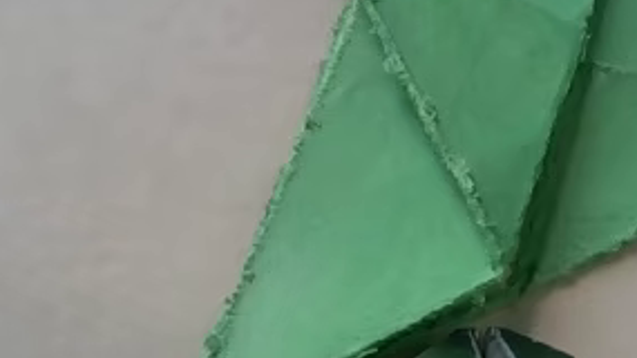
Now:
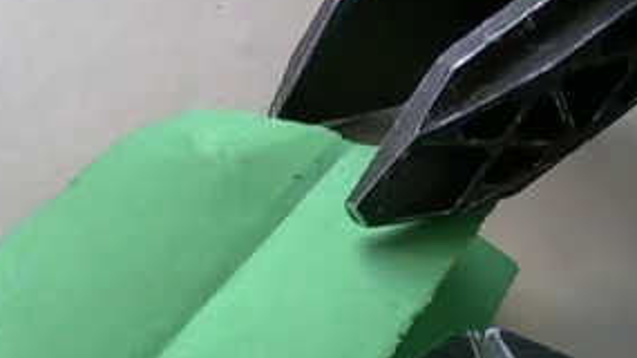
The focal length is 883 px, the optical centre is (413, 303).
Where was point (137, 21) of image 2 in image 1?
out of view
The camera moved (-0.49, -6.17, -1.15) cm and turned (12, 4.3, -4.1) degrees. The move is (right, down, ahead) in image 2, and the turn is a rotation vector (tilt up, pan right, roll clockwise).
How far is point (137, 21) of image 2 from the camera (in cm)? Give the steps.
Match in image 1: out of view, so can't triangulate
Depth ≈ 20.7 cm
